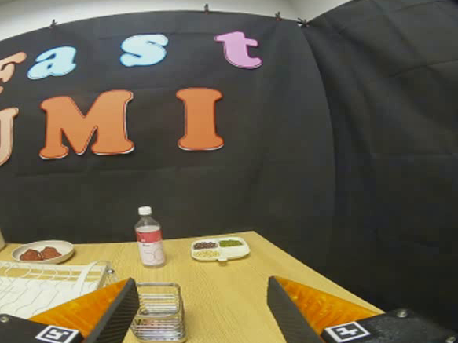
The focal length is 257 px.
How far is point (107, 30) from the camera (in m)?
0.783
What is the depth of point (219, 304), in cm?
42.5
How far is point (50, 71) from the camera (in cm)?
77.3
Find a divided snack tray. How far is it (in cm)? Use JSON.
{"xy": [220, 248], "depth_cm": 67.6}
